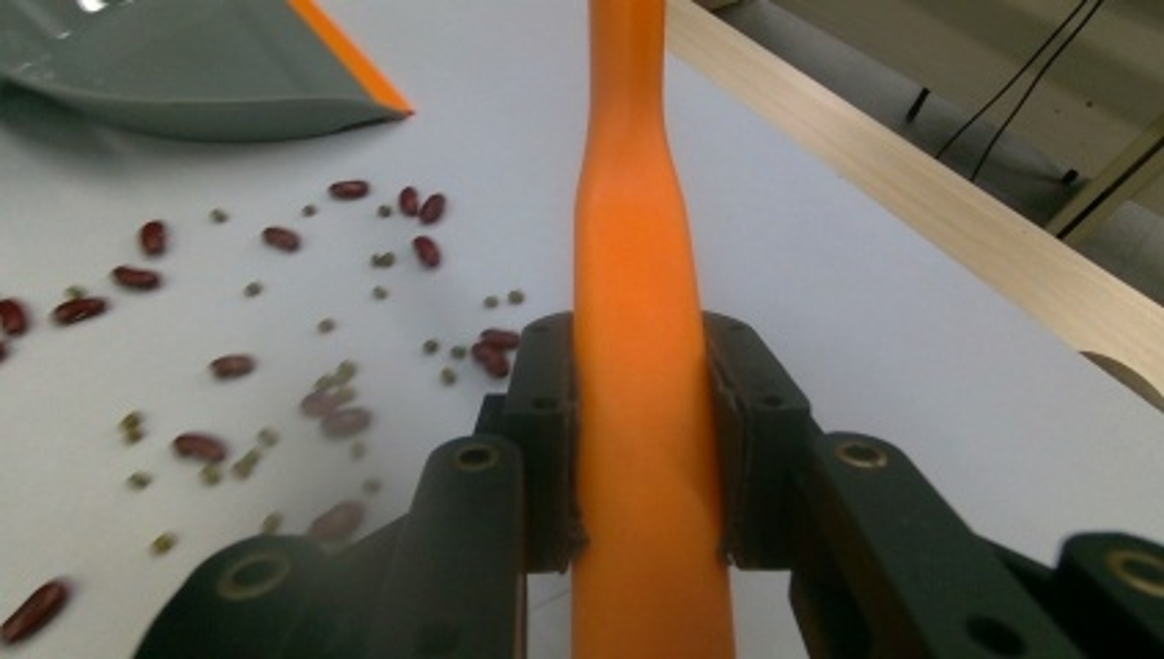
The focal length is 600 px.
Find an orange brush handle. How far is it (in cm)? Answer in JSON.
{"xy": [652, 599], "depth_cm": 7.5}
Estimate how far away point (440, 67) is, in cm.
31.9
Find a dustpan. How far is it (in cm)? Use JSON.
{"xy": [190, 70], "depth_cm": 28.7}
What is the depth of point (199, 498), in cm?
17.0
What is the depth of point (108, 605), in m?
0.152
